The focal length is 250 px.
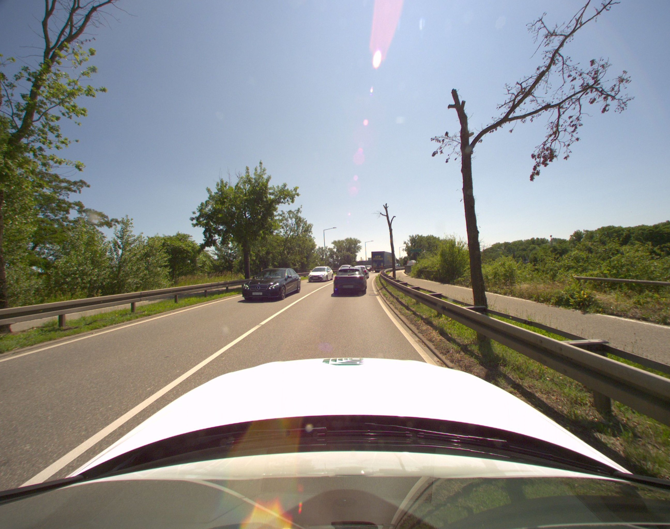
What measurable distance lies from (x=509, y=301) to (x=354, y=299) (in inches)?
222

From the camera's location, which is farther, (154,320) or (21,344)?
(154,320)

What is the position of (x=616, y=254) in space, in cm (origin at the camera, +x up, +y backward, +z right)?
(22, -690, 763)

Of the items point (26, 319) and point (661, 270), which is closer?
point (26, 319)

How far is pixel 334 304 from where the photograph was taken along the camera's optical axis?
32.1 ft

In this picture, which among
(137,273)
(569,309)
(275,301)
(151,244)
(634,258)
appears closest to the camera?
(569,309)

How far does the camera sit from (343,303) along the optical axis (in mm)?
9888

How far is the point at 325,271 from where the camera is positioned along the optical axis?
2421cm

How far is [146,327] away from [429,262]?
677 inches

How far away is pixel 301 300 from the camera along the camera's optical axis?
11402mm

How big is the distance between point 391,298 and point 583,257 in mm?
6192

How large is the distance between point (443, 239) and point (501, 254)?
496 centimetres

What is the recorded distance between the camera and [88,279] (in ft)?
39.1

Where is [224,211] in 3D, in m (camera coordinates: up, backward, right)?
(3.14, -15.45, -7.09)

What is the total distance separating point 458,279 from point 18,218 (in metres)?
19.2

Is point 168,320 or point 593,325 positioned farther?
point 168,320

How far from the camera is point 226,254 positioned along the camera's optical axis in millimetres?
37083

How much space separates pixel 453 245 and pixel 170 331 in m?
14.4

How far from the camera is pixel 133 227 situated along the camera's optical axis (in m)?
15.2

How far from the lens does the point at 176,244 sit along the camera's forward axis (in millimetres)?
22200

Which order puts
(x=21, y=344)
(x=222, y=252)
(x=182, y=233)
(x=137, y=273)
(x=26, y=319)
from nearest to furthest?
(x=21, y=344) → (x=26, y=319) → (x=137, y=273) → (x=182, y=233) → (x=222, y=252)

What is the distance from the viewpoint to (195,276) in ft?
70.4

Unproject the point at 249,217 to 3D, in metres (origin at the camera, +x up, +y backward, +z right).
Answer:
(3.29, -18.18, -6.54)
